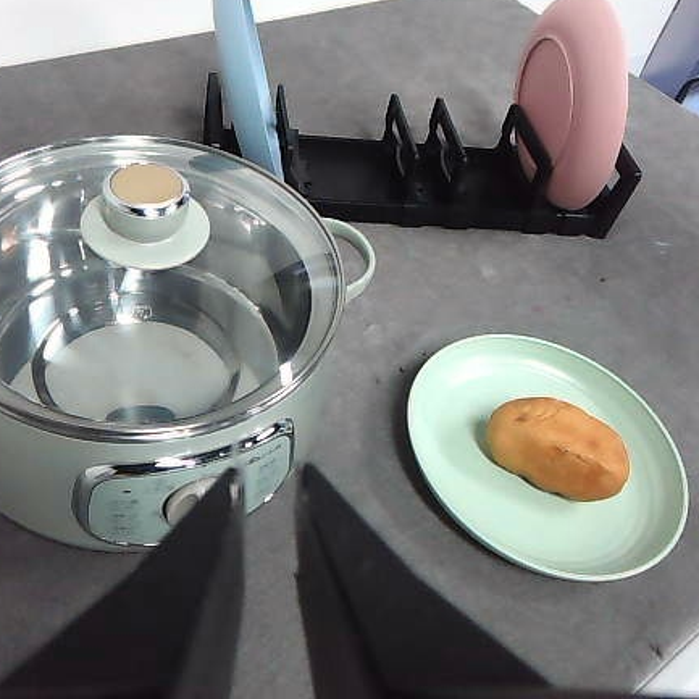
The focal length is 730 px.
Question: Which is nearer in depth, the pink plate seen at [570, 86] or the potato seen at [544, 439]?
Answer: potato

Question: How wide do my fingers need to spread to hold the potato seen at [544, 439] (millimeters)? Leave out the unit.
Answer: 59

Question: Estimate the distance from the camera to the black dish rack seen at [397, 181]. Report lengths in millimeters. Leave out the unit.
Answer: 734

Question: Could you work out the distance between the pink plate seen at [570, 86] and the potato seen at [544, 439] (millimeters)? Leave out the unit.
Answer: 319

